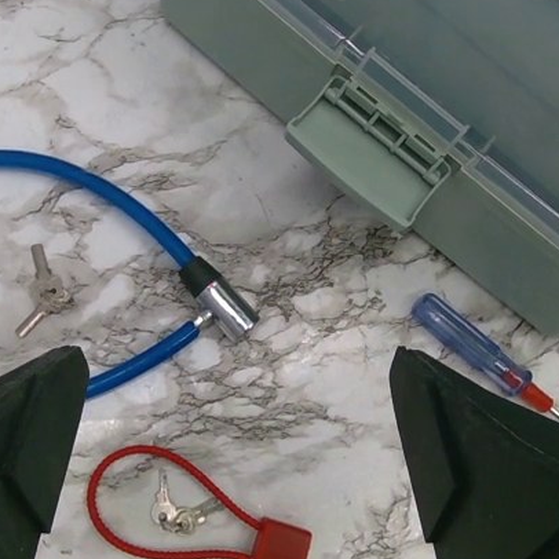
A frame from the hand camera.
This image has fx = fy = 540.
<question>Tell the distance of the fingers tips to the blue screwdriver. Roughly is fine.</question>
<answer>274 millimetres.</answer>
